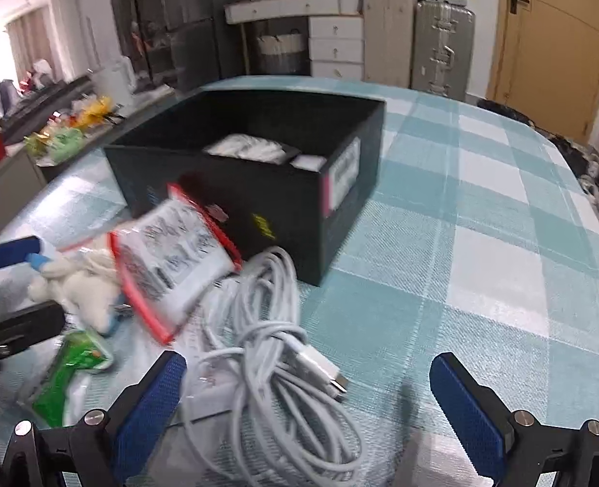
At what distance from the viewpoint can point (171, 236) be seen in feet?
0.444

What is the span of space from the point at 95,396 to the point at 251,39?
2.458 metres

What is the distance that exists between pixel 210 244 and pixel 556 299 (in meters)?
0.226

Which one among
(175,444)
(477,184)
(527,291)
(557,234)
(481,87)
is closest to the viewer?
(175,444)

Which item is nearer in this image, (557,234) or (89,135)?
(557,234)

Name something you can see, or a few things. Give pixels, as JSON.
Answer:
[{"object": "coiled white cable", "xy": [280, 373]}]

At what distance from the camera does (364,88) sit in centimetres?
46.8

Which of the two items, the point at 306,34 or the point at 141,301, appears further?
the point at 306,34

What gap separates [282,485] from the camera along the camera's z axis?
9.3cm

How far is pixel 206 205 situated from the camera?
165mm

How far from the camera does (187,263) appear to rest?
14.0 centimetres

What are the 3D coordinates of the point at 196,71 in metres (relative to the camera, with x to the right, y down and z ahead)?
(-0.846, -1.425, 2.042)

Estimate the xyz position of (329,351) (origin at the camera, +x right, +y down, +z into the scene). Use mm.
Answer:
(15, 53, 139)

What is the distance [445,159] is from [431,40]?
158.5 cm

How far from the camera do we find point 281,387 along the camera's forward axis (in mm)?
114

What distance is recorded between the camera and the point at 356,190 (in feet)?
0.595

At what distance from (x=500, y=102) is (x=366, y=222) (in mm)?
2300

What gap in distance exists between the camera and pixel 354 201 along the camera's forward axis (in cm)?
18.4
